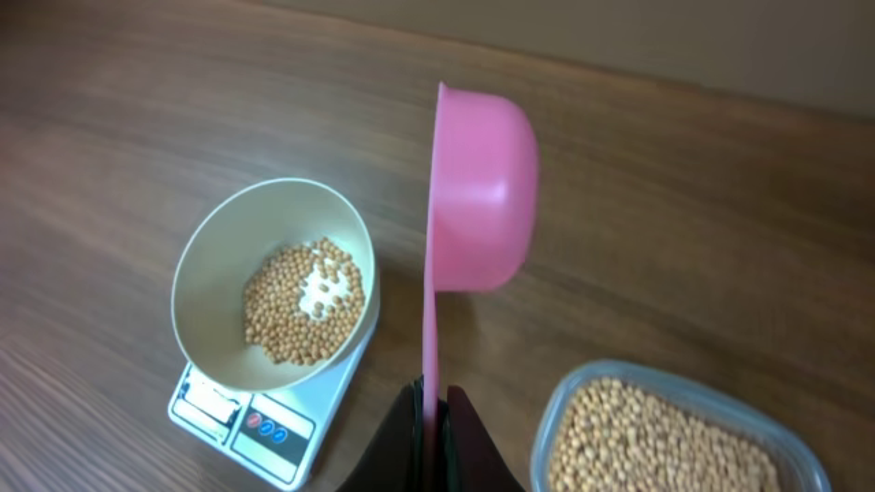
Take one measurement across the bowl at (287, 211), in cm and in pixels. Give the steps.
True size ≈ 16.3 cm
Opposite edges: (239, 193), (306, 379)
Size in pixels = √((306 − 239)² + (379 − 193)²) = 198 px
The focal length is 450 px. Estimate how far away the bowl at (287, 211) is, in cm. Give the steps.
Distance = focal length × true size / size in pixels = 450 × 16.3 / 198 = 37.0 cm
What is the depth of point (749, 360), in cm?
34.2
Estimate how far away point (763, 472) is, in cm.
28.3
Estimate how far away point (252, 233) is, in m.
0.39
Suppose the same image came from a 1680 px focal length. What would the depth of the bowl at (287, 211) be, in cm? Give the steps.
Distance = focal length × true size / size in pixels = 1680 × 16.3 / 198 = 138.3 cm
